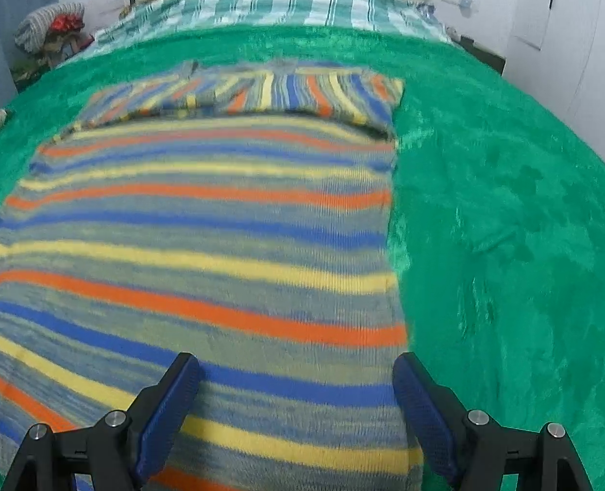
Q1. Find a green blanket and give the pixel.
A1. <523, 245>

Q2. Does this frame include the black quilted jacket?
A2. no

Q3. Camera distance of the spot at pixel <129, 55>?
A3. 60.9 cm

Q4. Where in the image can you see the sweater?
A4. <203, 245>

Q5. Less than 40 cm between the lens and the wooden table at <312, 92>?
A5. No wooden table in view, so I can't say.

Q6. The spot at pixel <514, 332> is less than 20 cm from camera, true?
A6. yes

